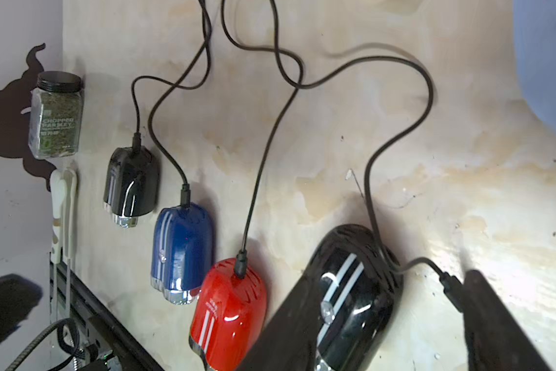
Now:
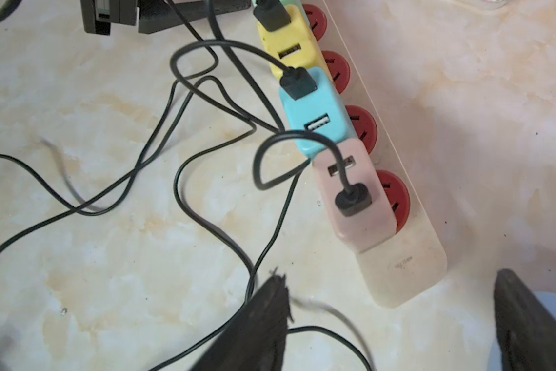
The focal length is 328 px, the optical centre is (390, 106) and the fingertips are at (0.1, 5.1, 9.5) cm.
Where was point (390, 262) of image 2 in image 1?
out of view
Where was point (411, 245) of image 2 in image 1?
out of view
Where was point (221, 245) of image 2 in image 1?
[272, 55]
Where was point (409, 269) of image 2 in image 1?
out of view
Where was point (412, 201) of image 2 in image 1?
out of view
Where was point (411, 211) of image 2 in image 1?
out of view
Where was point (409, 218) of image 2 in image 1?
out of view
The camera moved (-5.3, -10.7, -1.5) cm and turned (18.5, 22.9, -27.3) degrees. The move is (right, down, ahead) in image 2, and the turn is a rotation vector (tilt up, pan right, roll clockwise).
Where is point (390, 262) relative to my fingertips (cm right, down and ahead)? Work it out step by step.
In image 1: out of view, so can't triangulate
Depth ≈ 17.8 cm
Right of the camera ≈ 0.0 cm
Down from the camera ≈ 7.9 cm
Offset = (right, down, depth) - fingertips = (0.0, 7.9, 17.8) - (0.1, 5.1, 9.5) = (-0.1, 2.8, 8.3) cm
Would the fingertips close on that exact spot? no
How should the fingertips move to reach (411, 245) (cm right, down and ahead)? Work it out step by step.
In image 1: out of view, so can't triangulate
Depth ≈ 18.0 cm
Right of the camera ≈ 1.2 cm
Down from the camera ≈ 7.1 cm
Offset = (right, down, depth) - fingertips = (1.2, 7.1, 18.0) - (0.1, 5.1, 9.5) = (1.1, 2.0, 8.5) cm
Would the fingertips close on that exact spot? no
